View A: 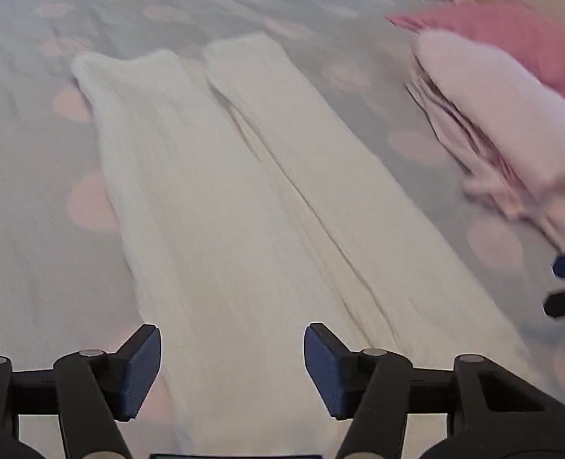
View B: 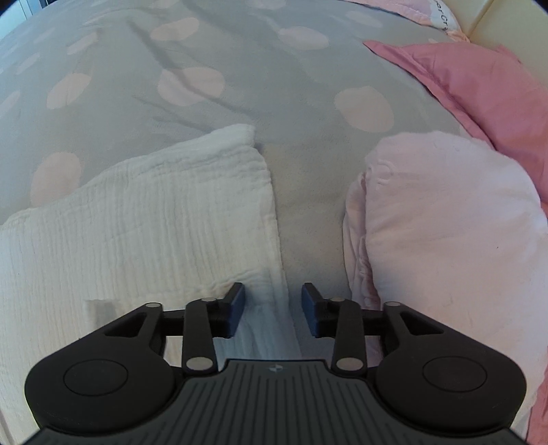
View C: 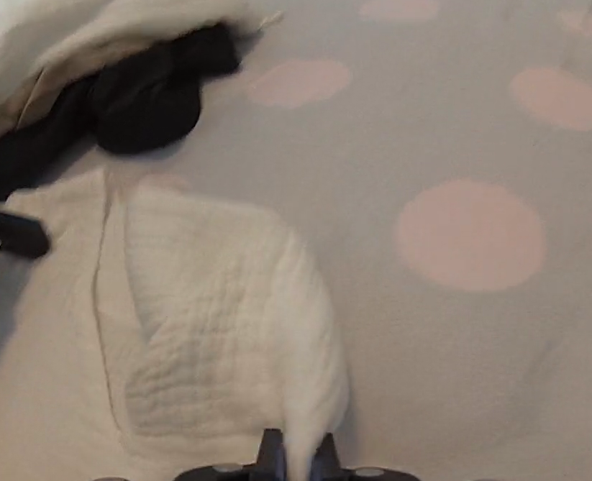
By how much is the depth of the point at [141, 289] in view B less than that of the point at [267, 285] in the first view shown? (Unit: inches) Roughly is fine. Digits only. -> 6
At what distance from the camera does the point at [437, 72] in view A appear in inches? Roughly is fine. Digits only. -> 20
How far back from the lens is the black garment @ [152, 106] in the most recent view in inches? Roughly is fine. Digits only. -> 13
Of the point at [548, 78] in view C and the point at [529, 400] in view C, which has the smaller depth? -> point at [529, 400] in view C
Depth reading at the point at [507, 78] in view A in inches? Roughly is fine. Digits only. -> 20
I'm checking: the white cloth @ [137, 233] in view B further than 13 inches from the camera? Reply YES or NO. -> NO.
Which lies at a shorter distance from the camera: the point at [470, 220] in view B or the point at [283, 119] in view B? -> point at [470, 220] in view B
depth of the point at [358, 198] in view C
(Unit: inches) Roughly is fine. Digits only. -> 12
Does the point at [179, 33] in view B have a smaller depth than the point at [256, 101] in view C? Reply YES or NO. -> YES.
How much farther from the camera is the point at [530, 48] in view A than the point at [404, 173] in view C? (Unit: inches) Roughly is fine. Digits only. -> 14
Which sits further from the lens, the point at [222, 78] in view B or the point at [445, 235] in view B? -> point at [222, 78] in view B
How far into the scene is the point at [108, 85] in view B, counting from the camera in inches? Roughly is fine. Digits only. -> 9
